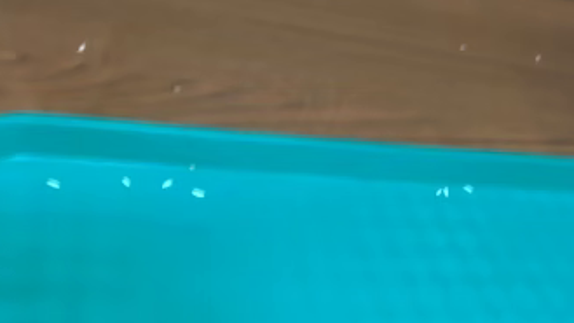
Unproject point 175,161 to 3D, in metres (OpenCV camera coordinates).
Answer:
(-0.057, 0.000, 0.286)

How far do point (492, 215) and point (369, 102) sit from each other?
109 mm

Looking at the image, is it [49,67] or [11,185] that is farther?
[49,67]

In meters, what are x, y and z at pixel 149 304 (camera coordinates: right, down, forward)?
(-0.056, 0.058, 0.225)

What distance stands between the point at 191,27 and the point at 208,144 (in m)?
0.136

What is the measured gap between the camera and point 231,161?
0.967 ft

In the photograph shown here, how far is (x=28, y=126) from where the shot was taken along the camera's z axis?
25.8 cm

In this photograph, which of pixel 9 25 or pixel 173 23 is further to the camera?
pixel 173 23

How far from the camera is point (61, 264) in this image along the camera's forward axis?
227mm

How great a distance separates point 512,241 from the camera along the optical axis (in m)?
0.316

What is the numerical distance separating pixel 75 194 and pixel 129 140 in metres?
0.039

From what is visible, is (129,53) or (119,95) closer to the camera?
(119,95)

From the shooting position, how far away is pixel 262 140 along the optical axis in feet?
0.983

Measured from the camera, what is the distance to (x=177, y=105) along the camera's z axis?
1.073 ft

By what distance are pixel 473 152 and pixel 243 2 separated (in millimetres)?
207

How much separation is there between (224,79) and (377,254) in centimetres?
15.0

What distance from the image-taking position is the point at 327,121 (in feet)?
1.165

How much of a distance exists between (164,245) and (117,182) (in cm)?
4.3

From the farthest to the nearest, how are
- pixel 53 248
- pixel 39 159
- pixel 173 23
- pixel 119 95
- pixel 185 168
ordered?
1. pixel 173 23
2. pixel 119 95
3. pixel 185 168
4. pixel 39 159
5. pixel 53 248

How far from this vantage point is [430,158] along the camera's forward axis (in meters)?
0.333

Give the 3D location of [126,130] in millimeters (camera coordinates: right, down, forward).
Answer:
(-80, -15, 275)

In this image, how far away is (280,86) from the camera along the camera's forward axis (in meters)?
0.368

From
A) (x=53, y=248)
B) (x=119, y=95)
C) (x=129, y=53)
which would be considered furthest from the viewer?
(x=129, y=53)
